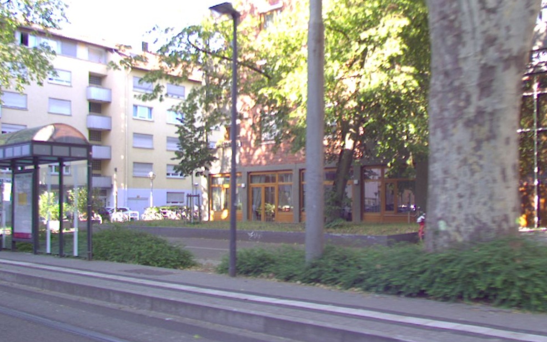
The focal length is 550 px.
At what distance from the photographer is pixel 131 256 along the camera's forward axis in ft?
40.6

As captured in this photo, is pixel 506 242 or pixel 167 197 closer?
pixel 506 242

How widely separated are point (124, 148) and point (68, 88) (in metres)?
7.26

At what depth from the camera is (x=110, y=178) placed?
5386 cm

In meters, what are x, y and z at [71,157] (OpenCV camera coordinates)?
(-4.41, -0.29, 12.17)

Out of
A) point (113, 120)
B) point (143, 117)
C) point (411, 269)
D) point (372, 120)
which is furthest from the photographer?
point (143, 117)

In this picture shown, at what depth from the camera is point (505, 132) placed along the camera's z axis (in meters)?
6.86

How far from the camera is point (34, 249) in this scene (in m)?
14.1

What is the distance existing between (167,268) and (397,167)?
17.1 metres

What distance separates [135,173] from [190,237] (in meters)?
33.1

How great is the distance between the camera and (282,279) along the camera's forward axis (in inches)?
352

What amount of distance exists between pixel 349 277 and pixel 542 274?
258cm

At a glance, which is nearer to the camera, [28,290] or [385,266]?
[385,266]

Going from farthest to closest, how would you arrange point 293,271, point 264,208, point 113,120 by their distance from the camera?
1. point 113,120
2. point 264,208
3. point 293,271

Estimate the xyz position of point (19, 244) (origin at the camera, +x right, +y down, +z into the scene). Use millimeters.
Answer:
(-7235, 2051, 15710)

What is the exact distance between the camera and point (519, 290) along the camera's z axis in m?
6.29

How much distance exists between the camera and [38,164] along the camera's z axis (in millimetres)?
14147

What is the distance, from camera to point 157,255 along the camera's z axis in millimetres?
12353

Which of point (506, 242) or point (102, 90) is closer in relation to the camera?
point (506, 242)

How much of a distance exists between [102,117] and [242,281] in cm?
4939

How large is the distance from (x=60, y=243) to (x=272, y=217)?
19.5 m

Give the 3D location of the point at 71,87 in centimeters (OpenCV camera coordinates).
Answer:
(-1874, -756, 5196)

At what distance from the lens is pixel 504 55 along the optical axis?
667 cm
